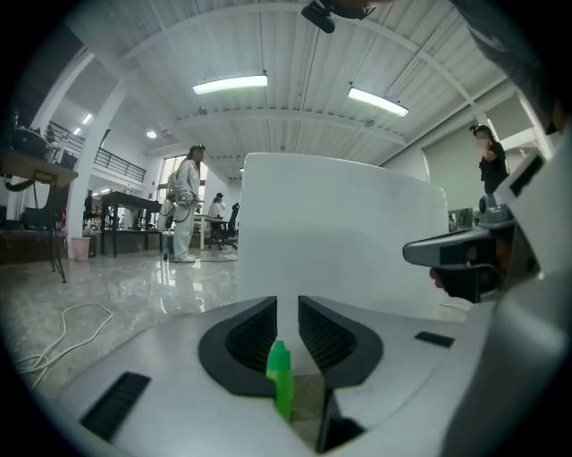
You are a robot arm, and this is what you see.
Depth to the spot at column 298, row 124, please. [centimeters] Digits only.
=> 269.1
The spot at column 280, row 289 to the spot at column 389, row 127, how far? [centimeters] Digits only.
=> 402.8
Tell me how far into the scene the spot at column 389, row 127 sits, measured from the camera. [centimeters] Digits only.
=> 226.6
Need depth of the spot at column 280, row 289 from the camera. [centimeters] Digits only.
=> 25.8
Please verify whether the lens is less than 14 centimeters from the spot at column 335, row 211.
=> nope
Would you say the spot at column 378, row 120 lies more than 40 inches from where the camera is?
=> yep
